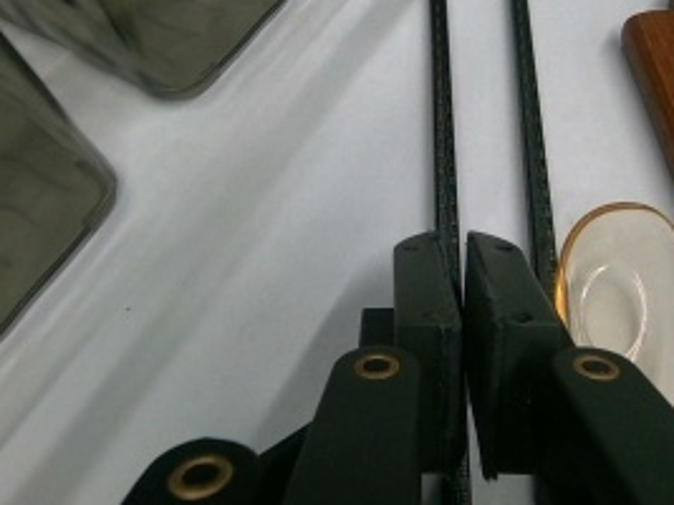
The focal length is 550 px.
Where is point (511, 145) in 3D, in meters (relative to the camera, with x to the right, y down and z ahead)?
(0.042, -0.026, 0.127)

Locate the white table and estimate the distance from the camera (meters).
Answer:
(251, 256), 0.122 meters

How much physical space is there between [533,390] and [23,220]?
0.095 metres

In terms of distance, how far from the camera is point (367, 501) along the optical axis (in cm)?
5.1

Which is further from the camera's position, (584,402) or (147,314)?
(147,314)

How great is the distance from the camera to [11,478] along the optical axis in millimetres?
108

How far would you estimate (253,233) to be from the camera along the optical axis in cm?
12.4

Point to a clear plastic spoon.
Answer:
(629, 296)

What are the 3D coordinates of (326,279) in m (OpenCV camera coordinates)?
(-0.002, 0.006, 0.118)

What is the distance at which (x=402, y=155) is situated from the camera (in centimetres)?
12.9

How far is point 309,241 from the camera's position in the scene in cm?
12.2

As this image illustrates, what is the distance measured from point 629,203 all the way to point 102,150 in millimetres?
123

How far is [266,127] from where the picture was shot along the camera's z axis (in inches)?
5.32

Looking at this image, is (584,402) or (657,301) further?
(657,301)

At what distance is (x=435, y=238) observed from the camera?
0.094 metres

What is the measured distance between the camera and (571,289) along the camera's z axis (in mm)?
112

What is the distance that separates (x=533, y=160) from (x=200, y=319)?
0.268ft

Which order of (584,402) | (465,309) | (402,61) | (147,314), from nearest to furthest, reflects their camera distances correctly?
(584,402)
(465,309)
(147,314)
(402,61)

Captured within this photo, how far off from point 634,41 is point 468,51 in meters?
0.041
